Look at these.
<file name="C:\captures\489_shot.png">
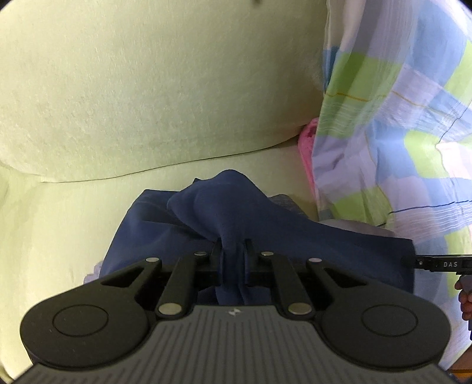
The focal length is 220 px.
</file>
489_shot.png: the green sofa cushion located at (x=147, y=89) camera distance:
26.8 cm
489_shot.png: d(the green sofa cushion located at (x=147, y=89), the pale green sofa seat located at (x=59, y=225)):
30.8 cm
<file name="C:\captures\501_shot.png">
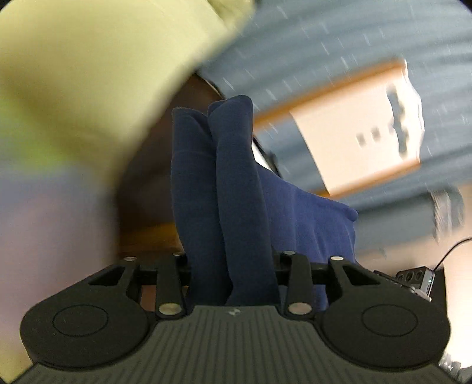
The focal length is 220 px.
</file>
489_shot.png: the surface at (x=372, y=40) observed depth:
20.7 cm
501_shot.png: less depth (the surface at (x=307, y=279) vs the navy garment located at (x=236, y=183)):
The surface at (x=307, y=279)
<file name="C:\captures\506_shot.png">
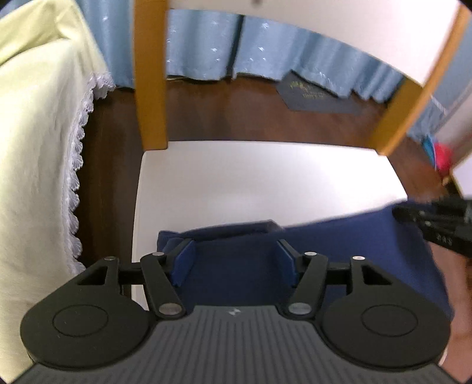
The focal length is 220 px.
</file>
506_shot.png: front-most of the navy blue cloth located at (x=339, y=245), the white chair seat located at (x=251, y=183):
The navy blue cloth
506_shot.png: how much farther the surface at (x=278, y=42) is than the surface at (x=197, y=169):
60.8 cm
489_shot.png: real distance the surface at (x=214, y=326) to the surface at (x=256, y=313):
1.3 cm
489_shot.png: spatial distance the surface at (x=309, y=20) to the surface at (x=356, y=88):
12.9 cm
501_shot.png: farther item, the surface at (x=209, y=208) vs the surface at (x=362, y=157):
The surface at (x=362, y=157)
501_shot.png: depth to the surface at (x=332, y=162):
60.7 cm
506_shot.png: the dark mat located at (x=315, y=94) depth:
109.1 cm
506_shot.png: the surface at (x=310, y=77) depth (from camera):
107.7 cm
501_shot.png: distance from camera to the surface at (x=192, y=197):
11.3 cm
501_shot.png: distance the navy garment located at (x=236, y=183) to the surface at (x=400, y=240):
209.0 cm
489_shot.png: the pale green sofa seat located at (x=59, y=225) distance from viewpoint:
32.5 cm
